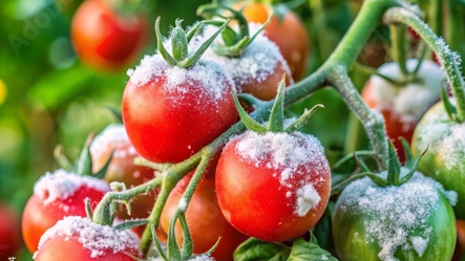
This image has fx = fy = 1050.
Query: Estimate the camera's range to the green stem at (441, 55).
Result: ~0.522 m
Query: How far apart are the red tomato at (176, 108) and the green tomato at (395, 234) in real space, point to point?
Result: ~0.119 m
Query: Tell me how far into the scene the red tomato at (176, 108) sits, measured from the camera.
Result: ~0.487 m
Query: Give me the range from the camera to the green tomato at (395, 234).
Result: ~0.498 m
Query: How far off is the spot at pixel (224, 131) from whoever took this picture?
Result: ~0.500 m
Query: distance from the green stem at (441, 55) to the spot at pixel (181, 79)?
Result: ~0.131 m
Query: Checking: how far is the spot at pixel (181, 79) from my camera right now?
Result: ~0.490 m
